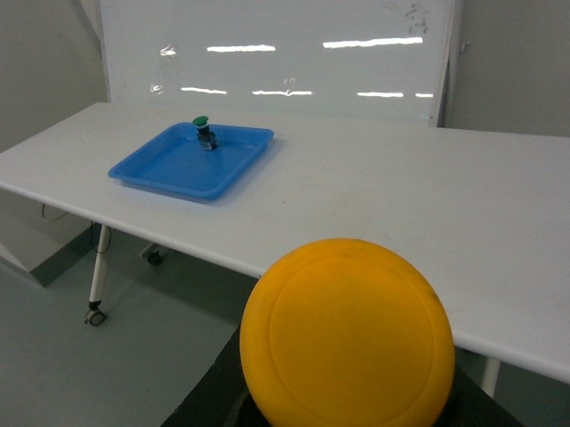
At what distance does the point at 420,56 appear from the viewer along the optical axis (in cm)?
75.4

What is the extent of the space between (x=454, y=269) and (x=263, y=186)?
0.380 meters

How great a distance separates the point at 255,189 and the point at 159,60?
72.3 cm

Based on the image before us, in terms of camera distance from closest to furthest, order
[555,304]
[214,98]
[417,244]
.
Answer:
[555,304] → [417,244] → [214,98]

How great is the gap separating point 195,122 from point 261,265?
0.438 m

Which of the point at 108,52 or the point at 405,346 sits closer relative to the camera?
the point at 405,346

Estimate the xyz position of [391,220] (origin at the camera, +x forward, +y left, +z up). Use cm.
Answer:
(56.9, -16.2, 0.3)

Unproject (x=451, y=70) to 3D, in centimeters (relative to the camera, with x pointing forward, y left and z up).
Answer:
(73.5, -33.7, 32.0)

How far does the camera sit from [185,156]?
0.854 m

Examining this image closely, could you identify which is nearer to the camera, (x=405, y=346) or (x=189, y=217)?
(x=405, y=346)

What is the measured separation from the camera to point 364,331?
0.065 meters

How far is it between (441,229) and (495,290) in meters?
0.123

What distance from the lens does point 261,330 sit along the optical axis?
66mm

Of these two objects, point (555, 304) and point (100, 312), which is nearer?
point (555, 304)

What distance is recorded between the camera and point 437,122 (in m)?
0.775

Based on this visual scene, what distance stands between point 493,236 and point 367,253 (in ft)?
1.707

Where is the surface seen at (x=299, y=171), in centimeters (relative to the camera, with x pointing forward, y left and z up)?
(71.8, -1.8, 10.3)

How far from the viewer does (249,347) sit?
0.066 meters

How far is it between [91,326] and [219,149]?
1095mm

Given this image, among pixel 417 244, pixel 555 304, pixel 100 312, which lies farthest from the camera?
pixel 100 312

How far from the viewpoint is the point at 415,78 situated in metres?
0.771

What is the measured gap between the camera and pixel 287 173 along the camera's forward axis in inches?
28.32

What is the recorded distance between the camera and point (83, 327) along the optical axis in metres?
1.467
